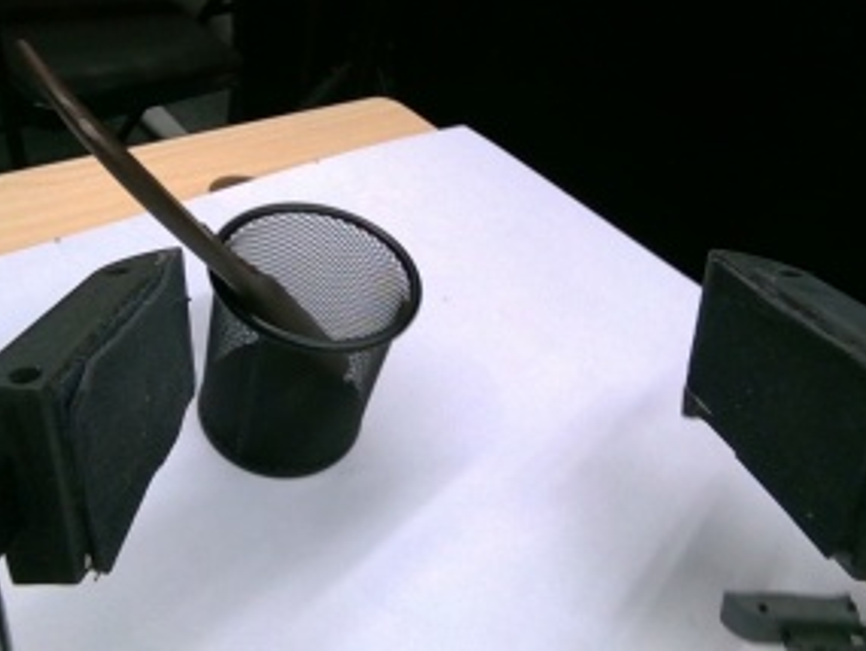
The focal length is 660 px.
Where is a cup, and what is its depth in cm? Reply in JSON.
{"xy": [287, 384], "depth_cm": 26.8}
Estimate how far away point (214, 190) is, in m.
0.48
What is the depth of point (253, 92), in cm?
162.3
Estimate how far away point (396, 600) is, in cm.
28.4
